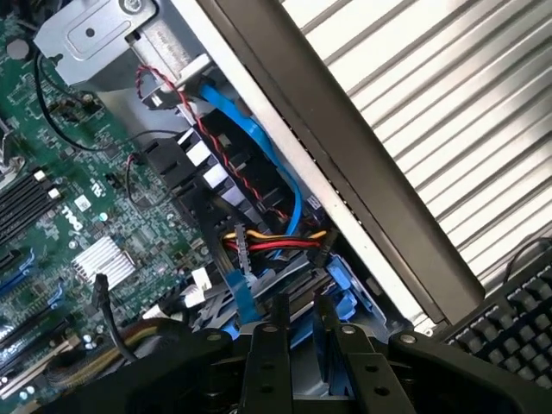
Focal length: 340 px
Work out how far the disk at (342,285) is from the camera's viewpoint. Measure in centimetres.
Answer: 19.8 cm
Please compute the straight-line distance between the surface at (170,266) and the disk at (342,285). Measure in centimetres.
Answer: 20.2 cm
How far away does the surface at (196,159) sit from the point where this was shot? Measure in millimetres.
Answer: 254 mm
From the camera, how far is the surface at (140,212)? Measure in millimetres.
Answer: 334 mm
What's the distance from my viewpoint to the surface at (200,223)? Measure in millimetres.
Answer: 178 mm
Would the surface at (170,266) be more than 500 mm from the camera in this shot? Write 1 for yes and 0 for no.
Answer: 0
